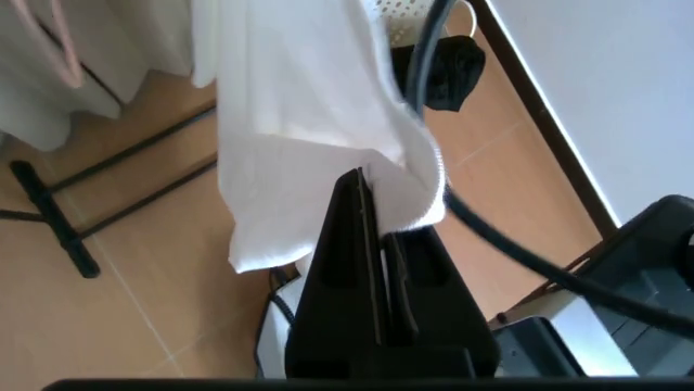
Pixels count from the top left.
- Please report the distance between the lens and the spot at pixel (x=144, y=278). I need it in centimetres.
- roughly 108.5 centimetres
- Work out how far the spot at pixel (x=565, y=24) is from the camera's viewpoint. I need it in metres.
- roughly 1.243 metres
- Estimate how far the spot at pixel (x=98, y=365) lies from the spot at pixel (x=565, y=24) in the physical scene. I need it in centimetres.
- roughly 188.4 centimetres
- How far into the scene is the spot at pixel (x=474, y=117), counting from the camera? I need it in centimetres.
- roughly 146.8 centimetres
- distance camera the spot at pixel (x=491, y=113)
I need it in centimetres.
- roughly 149.4 centimetres
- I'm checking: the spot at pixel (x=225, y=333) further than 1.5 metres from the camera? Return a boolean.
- false
